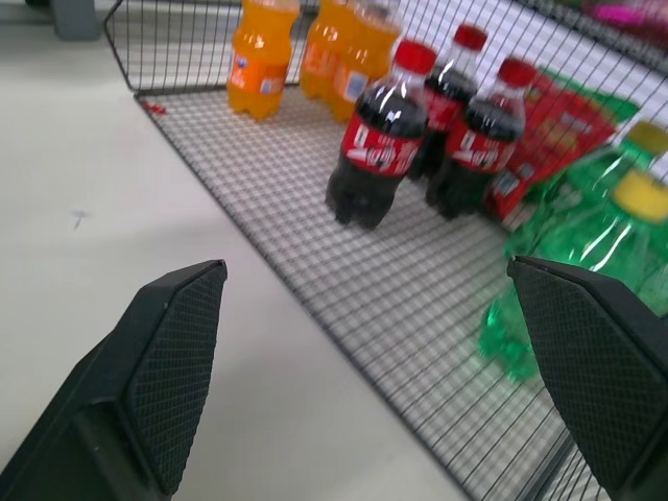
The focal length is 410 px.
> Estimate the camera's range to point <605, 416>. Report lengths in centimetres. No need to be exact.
Somewhere near 7 centimetres.
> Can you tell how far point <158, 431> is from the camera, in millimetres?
About 65 millimetres from the camera.
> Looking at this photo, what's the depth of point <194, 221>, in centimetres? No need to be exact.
That's 32 centimetres.
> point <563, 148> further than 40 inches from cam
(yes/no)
No.
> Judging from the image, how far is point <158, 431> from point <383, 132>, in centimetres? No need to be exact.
About 28 centimetres, straight-line.
